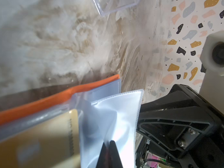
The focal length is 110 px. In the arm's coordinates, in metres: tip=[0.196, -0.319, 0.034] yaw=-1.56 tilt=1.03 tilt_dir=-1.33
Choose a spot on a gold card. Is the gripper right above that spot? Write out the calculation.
Gold card: pixel (31, 143)
Where the gripper would land: (86, 138)
Gap right in the image ≈ -0.049 m
Gap up in the image ≈ 0.037 m (measured parallel to the ground, though from here the point appears below the landing spot)
Image right, in the arm's axes = (cos(yaw), sin(yaw)) = (cos(-1.56), sin(-1.56)) = (0.011, -1.000)
Image up, in the arm's axes = (-sin(yaw), cos(yaw)) = (1.000, 0.011)
Move = gap right * image right + gap up * image up = -0.049 * (0.011, -1.000) + 0.037 * (1.000, 0.011) = (0.036, 0.049) m
New position = tip + move = (0.196, -0.319) + (0.036, 0.049) = (0.232, -0.270) m
Length of the move = sqrt(0.036^2 + 0.049^2) = 0.061 m
Lined up (within 0.02 m)? 0.061 >= 0.02, so no
